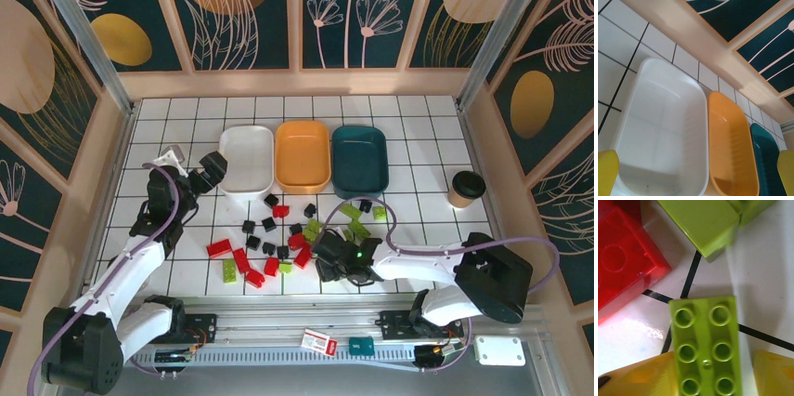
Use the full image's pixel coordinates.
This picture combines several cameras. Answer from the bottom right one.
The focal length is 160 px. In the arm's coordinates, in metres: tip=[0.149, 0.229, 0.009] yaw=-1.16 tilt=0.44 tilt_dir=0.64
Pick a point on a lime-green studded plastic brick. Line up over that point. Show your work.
Lime-green studded plastic brick: pixel (704, 347)
Where the gripper would land: (716, 359)
Error right in the image ≈ -0.004 m
Error up in the image ≈ 0.011 m
Image right, in the arm's axes = (cos(yaw), sin(yaw)) = (cos(-1.16), sin(-1.16)) = (0.399, -0.917)
Image up, in the arm's axes = (-sin(yaw), cos(yaw)) = (0.917, 0.399)
Move = error right * image right + error up * image up = -0.004 * (0.399, -0.917) + 0.011 * (0.917, 0.399) = (0.008, 0.008) m
Goal = tip + move = (0.149, 0.229) + (0.008, 0.008) = (0.157, 0.237) m
Length of the move = sqrt(0.008^2 + 0.008^2) = 0.011 m
Already lined up (within 0.02 m)? 0.011 < 0.02, so yes
